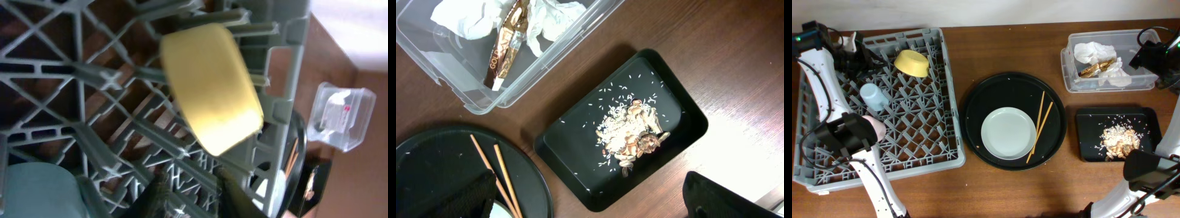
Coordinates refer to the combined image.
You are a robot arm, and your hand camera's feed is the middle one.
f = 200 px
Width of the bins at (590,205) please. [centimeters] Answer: About 19.1 cm.
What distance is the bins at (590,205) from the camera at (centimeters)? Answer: 37.6 cm or so.
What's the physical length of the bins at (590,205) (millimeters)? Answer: About 279 mm.
